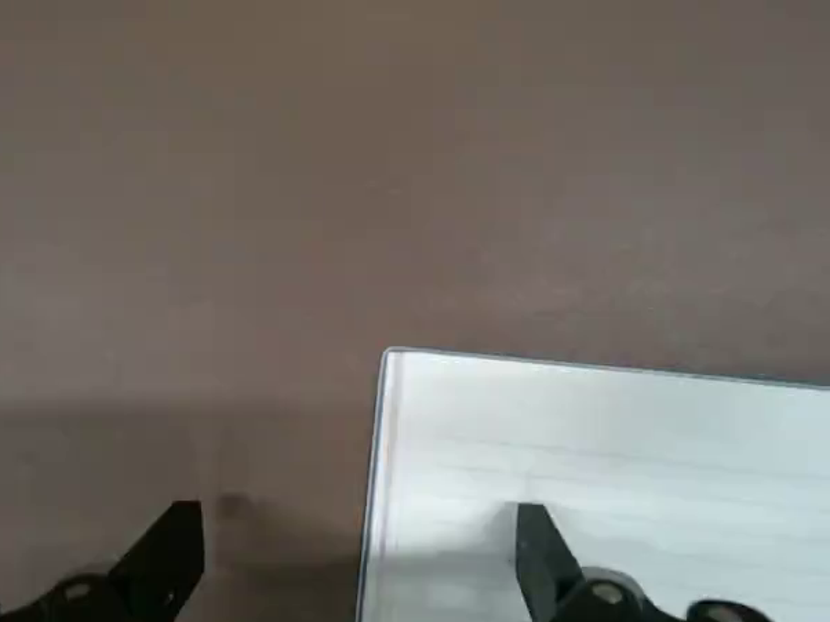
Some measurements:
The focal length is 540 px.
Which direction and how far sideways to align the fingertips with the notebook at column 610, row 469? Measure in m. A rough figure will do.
right: 0.07
